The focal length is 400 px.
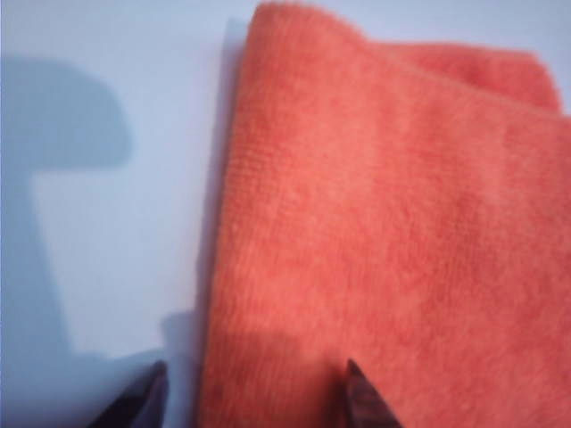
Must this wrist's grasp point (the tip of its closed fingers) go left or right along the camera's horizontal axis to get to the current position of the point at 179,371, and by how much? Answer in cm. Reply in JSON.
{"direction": "left", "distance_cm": 2.1}

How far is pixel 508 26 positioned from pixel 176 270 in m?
0.157

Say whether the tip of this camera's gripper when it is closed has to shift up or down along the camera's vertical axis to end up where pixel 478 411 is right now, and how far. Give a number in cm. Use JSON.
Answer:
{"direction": "down", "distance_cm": 1.9}

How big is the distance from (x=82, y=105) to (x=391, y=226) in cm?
9.2

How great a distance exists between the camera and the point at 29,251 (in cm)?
10.0

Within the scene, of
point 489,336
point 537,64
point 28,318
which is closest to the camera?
point 28,318

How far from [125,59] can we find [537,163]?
13.2cm

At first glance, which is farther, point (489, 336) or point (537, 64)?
point (537, 64)

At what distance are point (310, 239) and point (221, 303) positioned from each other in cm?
2.7

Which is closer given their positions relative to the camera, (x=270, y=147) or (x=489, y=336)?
(x=270, y=147)

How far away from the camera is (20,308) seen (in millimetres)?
98

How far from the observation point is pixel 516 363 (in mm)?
125

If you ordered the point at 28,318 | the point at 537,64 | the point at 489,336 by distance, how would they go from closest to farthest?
the point at 28,318 → the point at 489,336 → the point at 537,64

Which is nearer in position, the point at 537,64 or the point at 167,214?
the point at 167,214

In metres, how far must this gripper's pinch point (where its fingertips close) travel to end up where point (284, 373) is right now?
0.008

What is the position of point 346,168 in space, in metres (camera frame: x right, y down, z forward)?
(0.015, -0.013, 0.112)

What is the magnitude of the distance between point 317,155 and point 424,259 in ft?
0.152

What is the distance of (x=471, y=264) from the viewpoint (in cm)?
12.5

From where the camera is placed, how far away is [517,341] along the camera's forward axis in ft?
0.415

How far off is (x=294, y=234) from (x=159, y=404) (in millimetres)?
50

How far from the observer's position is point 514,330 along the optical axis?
127mm

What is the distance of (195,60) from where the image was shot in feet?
0.392

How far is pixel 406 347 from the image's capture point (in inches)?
4.57

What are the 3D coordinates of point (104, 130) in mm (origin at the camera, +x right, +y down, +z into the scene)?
(-50, -23, 109)

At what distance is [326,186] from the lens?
0.355 feet

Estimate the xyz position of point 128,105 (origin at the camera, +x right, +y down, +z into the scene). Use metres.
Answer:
(-0.045, -0.030, 0.112)

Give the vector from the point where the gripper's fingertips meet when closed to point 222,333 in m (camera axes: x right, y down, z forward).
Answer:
(-0.008, -0.009, 0.004)
